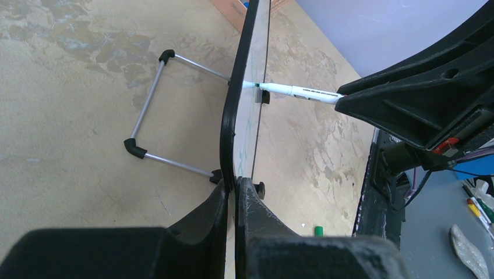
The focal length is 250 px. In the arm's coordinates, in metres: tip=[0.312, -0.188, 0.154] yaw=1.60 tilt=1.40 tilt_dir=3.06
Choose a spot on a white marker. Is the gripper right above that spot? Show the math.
White marker: pixel (316, 95)
Spot straight below the gripper: (167, 228)
Error right in the image ~ 0.070 m
Error up in the image ~ 0.092 m
Image right, in the arm's axes = (cos(yaw), sin(yaw)) = (cos(1.60), sin(1.60)) = (-0.029, 1.000)
Image up, in the arm's axes = (-sin(yaw), cos(yaw)) = (-1.000, -0.029)
Move = error right * image right + error up * image up = 0.070 * (-0.029, 1.000) + 0.092 * (-1.000, -0.029) = (-0.094, 0.067) m
Goal = tip + move = (0.312, -0.188) + (-0.094, 0.067) = (0.218, -0.121) m
Length of the move = sqrt((-0.094)**2 + 0.067**2) = 0.115 m
Lined up (within 0.02 m)? 0.115 >= 0.02, so no
